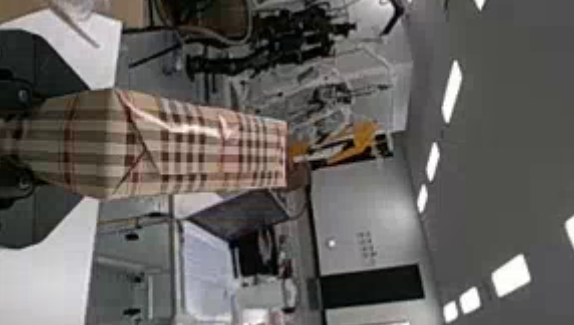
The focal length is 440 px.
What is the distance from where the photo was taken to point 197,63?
11.298ft

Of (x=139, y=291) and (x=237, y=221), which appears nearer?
(x=237, y=221)

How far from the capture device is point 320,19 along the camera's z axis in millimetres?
3078

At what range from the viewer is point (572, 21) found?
2831mm

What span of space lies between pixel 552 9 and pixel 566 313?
2.488 metres

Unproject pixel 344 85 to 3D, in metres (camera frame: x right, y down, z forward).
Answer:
(0.567, -0.781, 4.365)

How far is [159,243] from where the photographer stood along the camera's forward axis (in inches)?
109.84

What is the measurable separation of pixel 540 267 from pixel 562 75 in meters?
1.926

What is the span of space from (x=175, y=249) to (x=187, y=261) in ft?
0.164

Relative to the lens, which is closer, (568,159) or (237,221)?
(237,221)

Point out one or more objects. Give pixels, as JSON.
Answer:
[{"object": "plaid box", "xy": [189, 147]}]

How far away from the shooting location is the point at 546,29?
3166 millimetres

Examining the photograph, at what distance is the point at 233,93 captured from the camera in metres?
4.738

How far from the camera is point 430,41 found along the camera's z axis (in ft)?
21.142

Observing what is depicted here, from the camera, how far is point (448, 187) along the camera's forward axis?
7.170 metres

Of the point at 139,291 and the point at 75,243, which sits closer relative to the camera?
the point at 75,243

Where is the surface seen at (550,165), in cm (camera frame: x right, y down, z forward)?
(210.5, 1.9, 355.1)

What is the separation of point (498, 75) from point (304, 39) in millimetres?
2141
